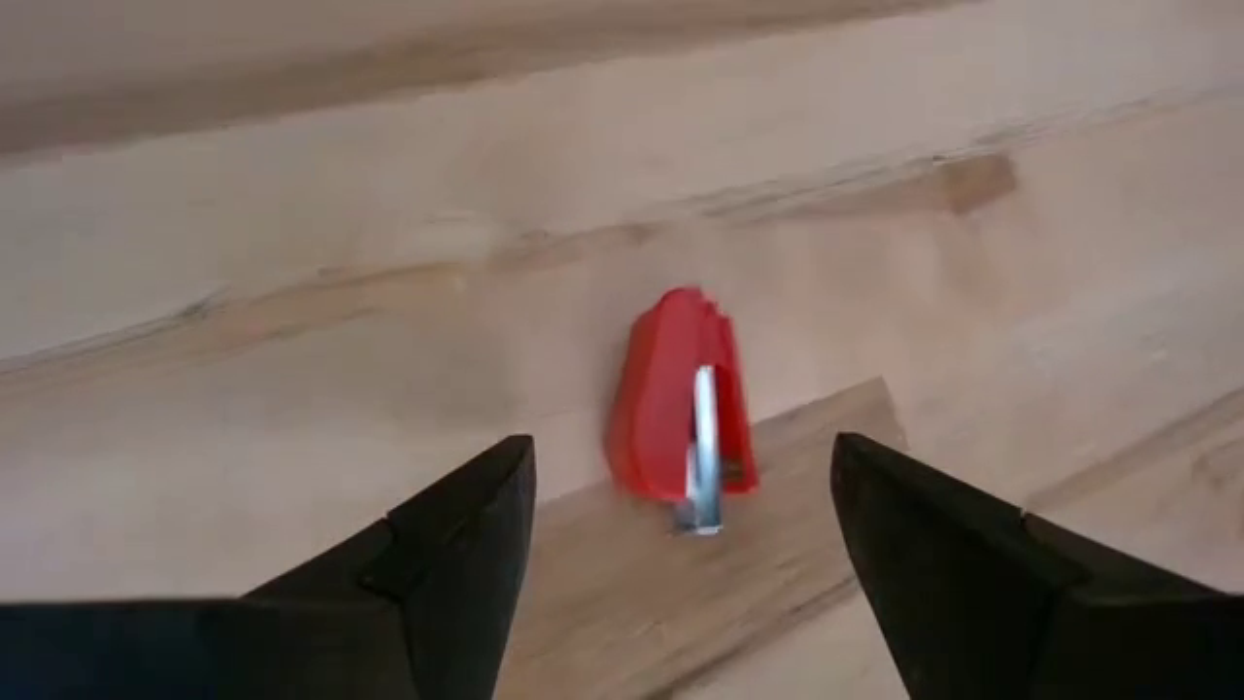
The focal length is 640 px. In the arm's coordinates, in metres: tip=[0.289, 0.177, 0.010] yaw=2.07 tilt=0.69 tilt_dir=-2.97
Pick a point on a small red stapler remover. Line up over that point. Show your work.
Small red stapler remover: pixel (677, 413)
Going straight down, the gripper lands at: (684, 464)
Offset right in the image: about -0.001 m
Offset up in the image: about 0.009 m
Image right, in the arm's axes = (cos(yaw), sin(yaw)) = (cos(2.07), sin(2.07)) = (-0.479, 0.878)
Image up, in the arm's axes = (-sin(yaw), cos(yaw)) = (-0.878, -0.479)
Move = offset right * image right + offset up * image up = -0.001 * (-0.479, 0.878) + 0.009 * (-0.878, -0.479) = (-0.007, -0.005) m
Target = tip + move = (0.289, 0.177) + (-0.007, -0.005) = (0.282, 0.172) m
Distance to move = sqrt((-0.007)^2 + (-0.005)^2) = 0.009 m
Lined up before moving (within 0.02 m)? 0.009 < 0.02, so yes
